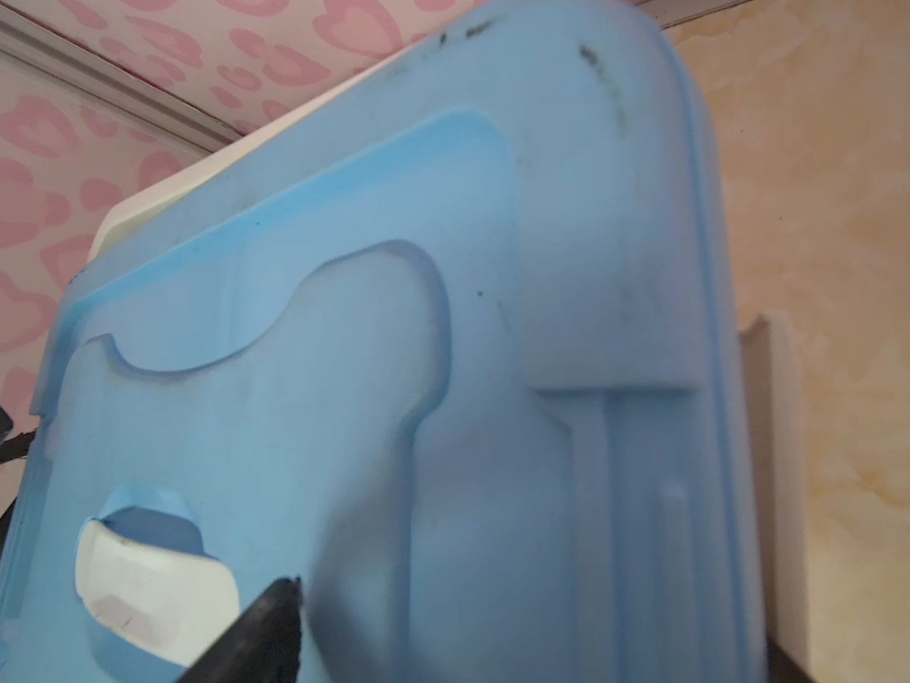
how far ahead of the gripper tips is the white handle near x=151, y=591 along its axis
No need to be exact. About 3cm.
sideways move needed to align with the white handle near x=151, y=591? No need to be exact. Left: 9cm.
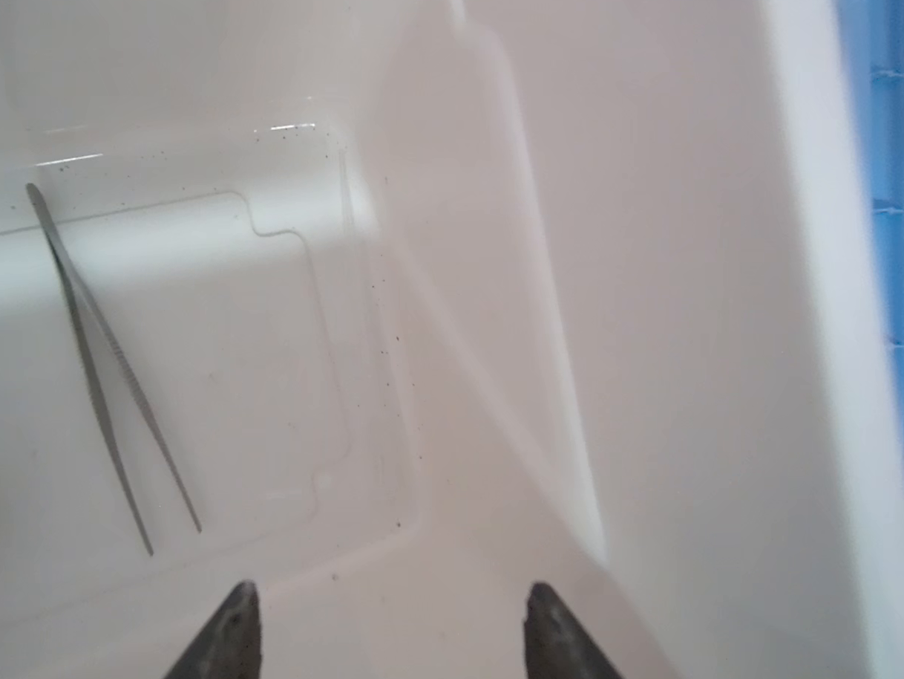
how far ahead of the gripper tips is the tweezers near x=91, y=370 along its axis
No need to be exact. About 11cm.
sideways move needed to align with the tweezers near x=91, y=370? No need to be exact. Left: 11cm.
